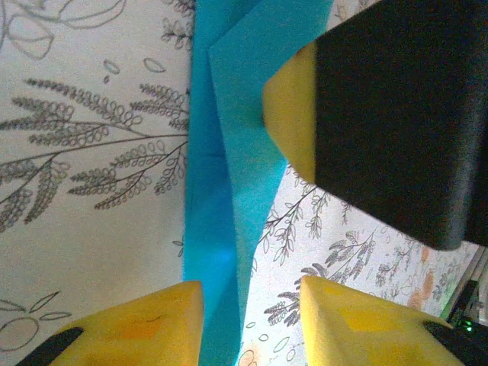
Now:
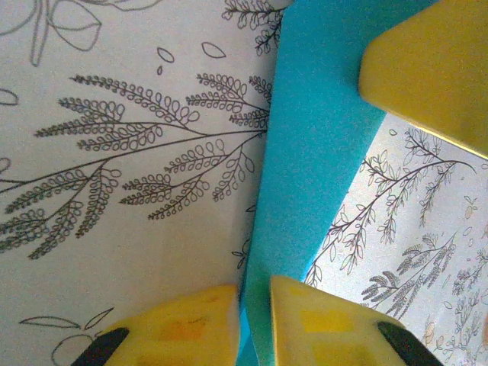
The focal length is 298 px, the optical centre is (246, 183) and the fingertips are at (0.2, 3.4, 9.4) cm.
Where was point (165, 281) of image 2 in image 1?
[109, 267]
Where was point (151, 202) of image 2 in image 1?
[97, 193]
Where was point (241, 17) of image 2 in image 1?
[178, 40]
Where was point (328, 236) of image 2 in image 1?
[262, 230]
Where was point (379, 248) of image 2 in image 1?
[307, 243]
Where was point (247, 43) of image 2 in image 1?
[184, 62]
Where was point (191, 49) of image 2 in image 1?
[134, 63]
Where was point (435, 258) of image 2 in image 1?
[358, 252]
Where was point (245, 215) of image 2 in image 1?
[184, 208]
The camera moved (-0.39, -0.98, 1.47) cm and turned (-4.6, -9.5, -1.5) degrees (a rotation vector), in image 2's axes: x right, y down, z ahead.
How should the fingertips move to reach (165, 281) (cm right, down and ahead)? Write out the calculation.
Match in image 1: (109, 267)
Lens distortion: small
Without the rotation = (109, 267) rotated by (4.6, 9.5, 1.5) degrees = (165, 235)
Disparity in y = 235 - 281 = -46 px
Pixels from centre = 235 - 183 = 52 px
Depth = (focal length · move down - pixels from centre · move ahead) / disparity = (298 · (-0.98) - 52 · 1.47) / (-46) = (-292.04 - 76.44) / (-46) = -368.48 / (-46) = 8.0 cm
Right of the camera = (x - centre x) · depth / focal length = (165 - 246) · 8.0 / 298 = -2.2 cm
Down from the camera = (y - centre y) · depth / focal length = (281 - 183) · 8.0 / 298 = 2.6 cm
From the fingertips = (right, down, depth) - fingertips = (-2.2, 2.6, 8.0) - (0.2, 3.4, 9.4) = (-2.4, -0.8, -1.4) cm
Between the fingers? maybe
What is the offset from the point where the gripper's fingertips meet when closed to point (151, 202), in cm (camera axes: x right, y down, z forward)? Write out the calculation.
Match in image 1: (97, 193)
Lens distortion: small
Without the rotation = (97, 193) rotated by (4.6, 9.5, 1.5) degrees = (155, 166)
Disparity in y = 166 - 202 = -36 px
Pixels from centre = 166 - 183 = -17 px
Depth = (focal length · move down - pixels from centre · move ahead) / disparity = (298 · (-0.98) - (-17) · 1.47) / (-36) = (-292.04 - (-24.99)) / (-36) = -267.05 / (-36) = 7.4 cm
Right of the camera = (x - centre x) · depth / focal length = (151 - 246) · 7.4 / 298 = -2.4 cm
Down from the camera = (y - centre y) · depth / focal length = (202 - 183) · 7.4 / 298 = 0.5 cm
From the fingertips = (right, down, depth) - fingertips = (-2.4, 0.5, 7.4) - (0.2, 3.4, 9.4) = (-2.6, -2.9, -2.0) cm
Between the fingers? no
